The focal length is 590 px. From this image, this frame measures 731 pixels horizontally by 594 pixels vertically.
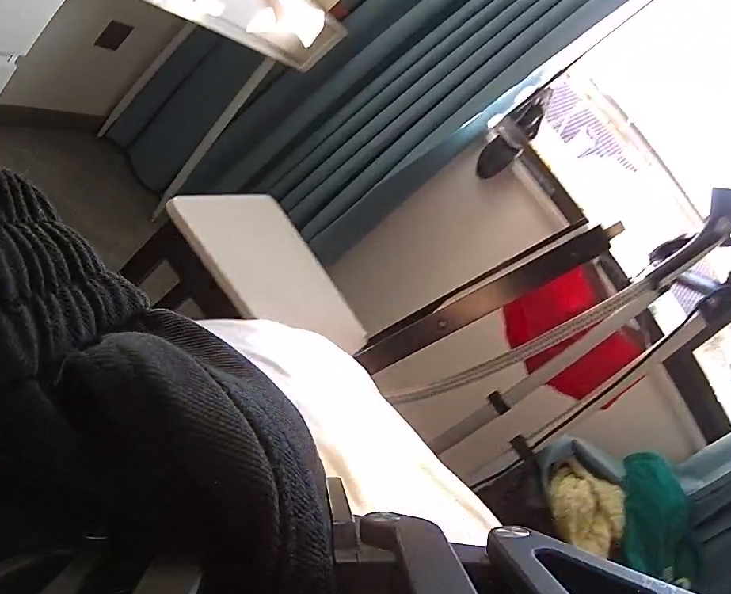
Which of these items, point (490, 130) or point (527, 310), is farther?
point (490, 130)

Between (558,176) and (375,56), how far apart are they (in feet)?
2.109

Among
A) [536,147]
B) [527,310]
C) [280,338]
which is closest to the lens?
[280,338]

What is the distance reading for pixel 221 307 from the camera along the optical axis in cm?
97.1

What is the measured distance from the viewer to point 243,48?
1.571 metres

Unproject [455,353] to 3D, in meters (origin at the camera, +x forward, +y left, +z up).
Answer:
(1.570, -0.243, -0.149)

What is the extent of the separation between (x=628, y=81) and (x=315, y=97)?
0.944 metres

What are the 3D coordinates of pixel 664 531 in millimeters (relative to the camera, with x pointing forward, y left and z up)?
(1279, -777, -571)

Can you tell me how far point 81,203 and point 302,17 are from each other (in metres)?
0.728

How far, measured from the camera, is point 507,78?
141.6cm

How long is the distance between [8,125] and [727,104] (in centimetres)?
205.2

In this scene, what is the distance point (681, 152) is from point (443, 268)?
0.827 metres

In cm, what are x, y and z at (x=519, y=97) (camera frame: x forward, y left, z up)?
(147.2, -41.2, 52.9)

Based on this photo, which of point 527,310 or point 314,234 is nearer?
point 527,310

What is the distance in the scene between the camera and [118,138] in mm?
1712

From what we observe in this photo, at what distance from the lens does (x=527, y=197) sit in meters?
1.533

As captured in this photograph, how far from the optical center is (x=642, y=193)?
162.2 cm

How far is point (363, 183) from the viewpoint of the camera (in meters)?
1.564

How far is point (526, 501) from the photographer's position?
49.35 inches

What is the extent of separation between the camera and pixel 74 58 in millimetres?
1377

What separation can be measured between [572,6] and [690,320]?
89.1 centimetres

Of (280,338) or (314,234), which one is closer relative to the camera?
(280,338)

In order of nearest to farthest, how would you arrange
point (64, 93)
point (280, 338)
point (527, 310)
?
point (280, 338)
point (527, 310)
point (64, 93)
